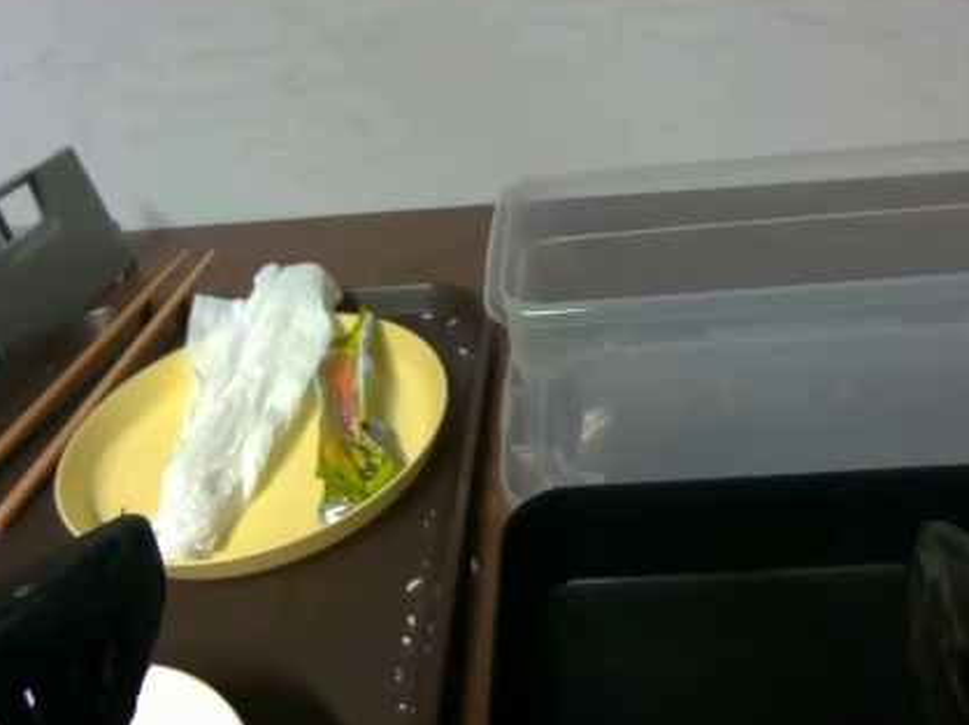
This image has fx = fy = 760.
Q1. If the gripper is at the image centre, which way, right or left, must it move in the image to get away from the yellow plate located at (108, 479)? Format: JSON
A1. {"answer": "right"}

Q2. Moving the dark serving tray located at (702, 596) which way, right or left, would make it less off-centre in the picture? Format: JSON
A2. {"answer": "left"}

